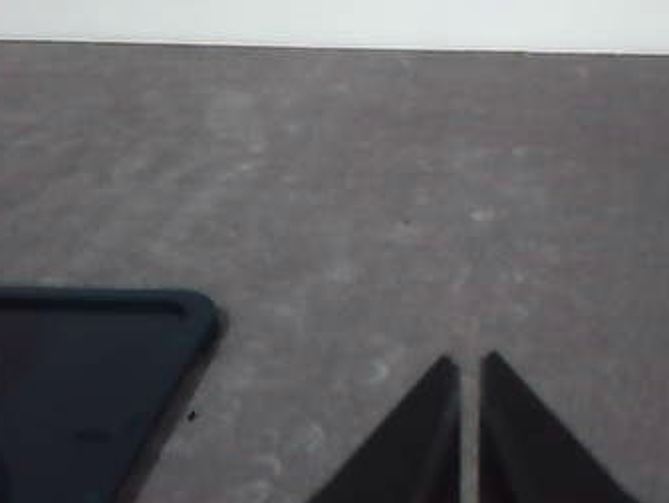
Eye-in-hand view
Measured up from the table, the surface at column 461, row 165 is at 0.0 cm.
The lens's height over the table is 23.4 cm.
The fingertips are 15.2 cm off the table.
